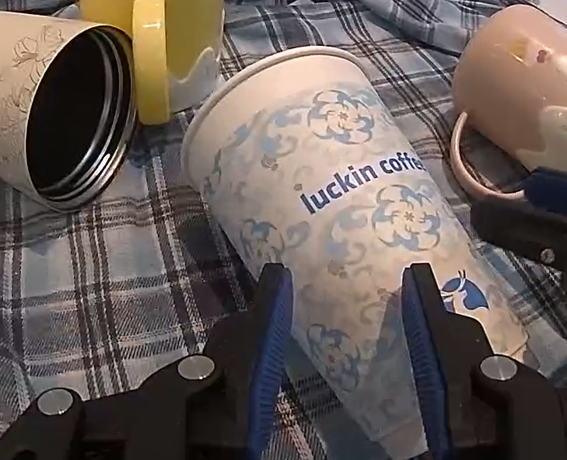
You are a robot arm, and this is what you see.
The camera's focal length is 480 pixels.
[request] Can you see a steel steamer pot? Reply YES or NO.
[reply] NO
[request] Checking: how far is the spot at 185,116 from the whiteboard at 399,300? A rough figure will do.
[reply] No whiteboard in view
[request] Point to the cream steel tumbler, then give the depth in cm.
[reply] 14,104, 16 cm
[request] Which is closer to the camera if you compare the spot at 204,308 and the spot at 58,55?
[reply] The spot at 58,55
